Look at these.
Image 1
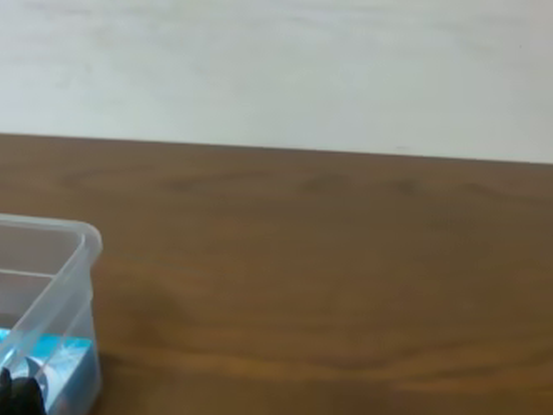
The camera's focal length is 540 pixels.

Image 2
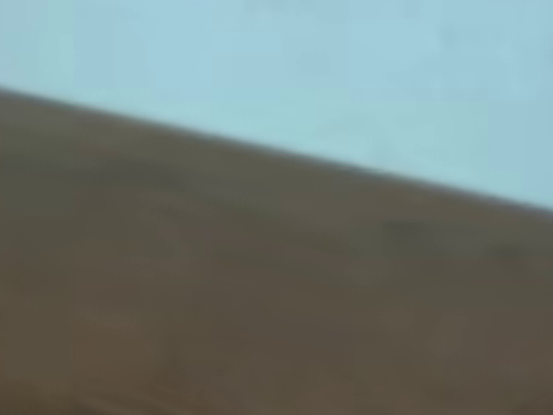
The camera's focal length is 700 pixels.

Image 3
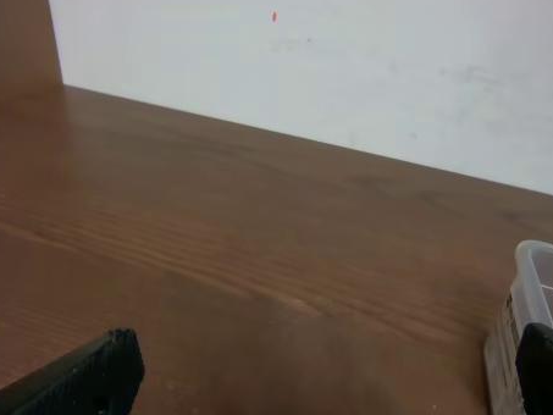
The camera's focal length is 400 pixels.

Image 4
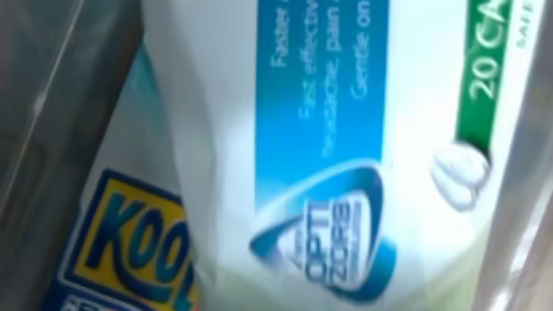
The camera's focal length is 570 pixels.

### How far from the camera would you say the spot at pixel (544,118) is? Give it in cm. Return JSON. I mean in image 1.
{"result_cm": 58.0}

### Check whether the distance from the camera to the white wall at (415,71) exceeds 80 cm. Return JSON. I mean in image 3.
{"result": false}

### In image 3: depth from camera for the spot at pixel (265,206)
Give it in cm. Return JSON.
{"result_cm": 44.9}

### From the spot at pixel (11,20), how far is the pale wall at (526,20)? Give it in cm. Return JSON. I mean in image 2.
{"result_cm": 45.9}

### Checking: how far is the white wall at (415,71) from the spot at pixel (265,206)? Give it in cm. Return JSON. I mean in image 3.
{"result_cm": 28.5}

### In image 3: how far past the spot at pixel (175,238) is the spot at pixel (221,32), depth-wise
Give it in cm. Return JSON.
{"result_cm": 19.3}

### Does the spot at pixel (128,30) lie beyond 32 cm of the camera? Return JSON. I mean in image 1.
{"result": true}

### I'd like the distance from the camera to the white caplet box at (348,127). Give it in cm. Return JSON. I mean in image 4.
{"result_cm": 6.4}

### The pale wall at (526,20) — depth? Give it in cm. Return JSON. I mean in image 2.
{"result_cm": 54.3}

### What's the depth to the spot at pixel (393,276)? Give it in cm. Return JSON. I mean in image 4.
{"result_cm": 6.7}

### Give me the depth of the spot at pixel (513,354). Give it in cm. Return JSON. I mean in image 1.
{"result_cm": 33.7}

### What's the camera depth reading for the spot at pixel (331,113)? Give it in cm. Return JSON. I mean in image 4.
{"result_cm": 6.4}

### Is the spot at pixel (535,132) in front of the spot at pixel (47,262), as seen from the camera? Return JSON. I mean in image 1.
{"result": false}

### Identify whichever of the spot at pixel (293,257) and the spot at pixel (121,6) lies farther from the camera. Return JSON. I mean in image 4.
{"result": "spot at pixel (121,6)"}

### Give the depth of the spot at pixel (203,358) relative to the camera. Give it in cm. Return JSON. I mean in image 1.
{"result_cm": 33.4}

